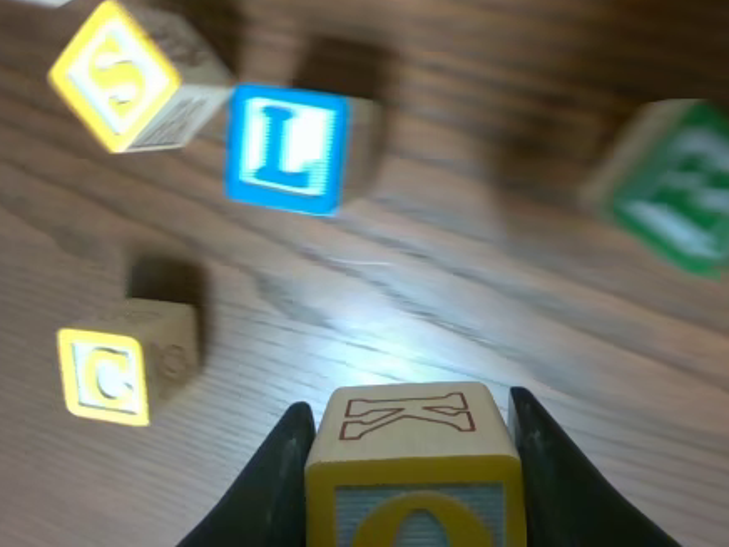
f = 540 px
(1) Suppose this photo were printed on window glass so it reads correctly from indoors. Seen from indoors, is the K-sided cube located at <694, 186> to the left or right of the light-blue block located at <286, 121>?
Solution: right
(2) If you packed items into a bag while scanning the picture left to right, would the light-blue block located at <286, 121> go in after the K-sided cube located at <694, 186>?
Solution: no
